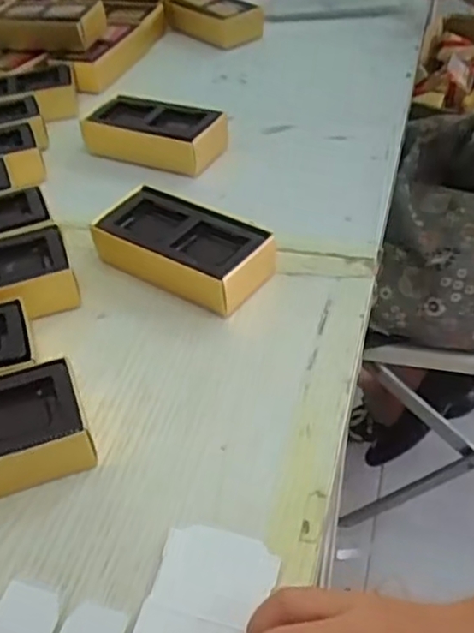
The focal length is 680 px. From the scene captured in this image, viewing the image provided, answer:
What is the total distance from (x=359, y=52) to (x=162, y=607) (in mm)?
641

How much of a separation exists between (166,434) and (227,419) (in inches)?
1.32

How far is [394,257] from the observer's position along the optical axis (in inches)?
30.67

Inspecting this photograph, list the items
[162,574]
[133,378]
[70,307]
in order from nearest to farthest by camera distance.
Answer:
1. [162,574]
2. [133,378]
3. [70,307]

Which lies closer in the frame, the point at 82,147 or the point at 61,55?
the point at 82,147

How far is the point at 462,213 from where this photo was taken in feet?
2.556

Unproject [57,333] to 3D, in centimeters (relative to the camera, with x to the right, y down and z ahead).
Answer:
(-11.2, 1.1, 42.1)

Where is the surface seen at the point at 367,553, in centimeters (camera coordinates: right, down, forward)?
(20.4, 37.1, 107.2)

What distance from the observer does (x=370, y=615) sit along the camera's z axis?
0.254m

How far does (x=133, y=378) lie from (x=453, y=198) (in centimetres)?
55.1

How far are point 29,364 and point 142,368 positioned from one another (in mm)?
68

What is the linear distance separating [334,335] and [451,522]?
783mm

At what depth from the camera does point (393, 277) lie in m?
0.777

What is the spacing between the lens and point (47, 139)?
604 millimetres

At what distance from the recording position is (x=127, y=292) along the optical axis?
17.72 inches

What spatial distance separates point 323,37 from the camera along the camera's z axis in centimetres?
78.5

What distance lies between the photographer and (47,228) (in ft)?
1.497

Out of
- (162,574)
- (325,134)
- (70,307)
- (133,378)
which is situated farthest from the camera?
(325,134)

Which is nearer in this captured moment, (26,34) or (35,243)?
(35,243)

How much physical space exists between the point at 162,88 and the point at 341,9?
25.1cm

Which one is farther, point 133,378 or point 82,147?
point 82,147

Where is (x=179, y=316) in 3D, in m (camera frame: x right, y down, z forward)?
(-0.037, 0.000, 0.430)

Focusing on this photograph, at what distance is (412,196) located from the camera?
81.7 centimetres
